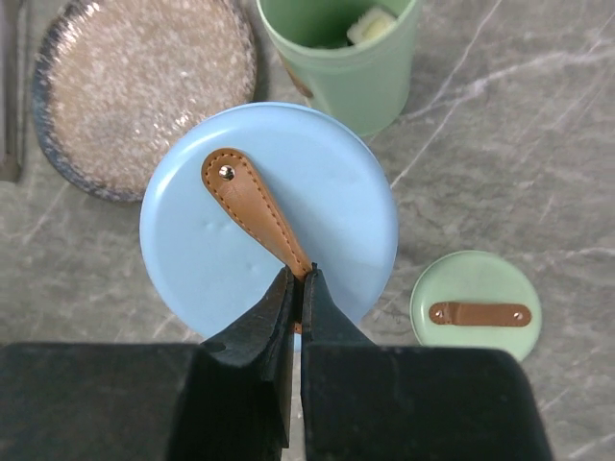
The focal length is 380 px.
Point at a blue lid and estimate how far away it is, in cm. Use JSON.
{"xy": [209, 271], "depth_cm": 15.2}
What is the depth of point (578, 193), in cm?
33.8
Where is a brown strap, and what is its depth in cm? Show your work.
Pixel: (449, 312)
Opposite edges: (429, 312), (530, 315)
Span in pixels = √((530 − 429)² + (315 − 312)²) = 101 px
True span ≈ 8.3 cm
Distance from the camera = focal length × true span ÷ span in pixels = 380 × 8.3 ÷ 101 = 31.2 cm
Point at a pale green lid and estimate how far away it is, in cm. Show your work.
Pixel: (464, 276)
Opposite edges: (413, 291), (541, 312)
Span in pixels = √((541 − 413)² + (312 − 291)²) = 130 px
True span ≈ 10.6 cm
Distance from the camera = focal length × true span ÷ span in pixels = 380 × 10.6 ÷ 130 = 31.0 cm
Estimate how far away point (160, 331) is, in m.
0.401
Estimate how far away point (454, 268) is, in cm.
33.1
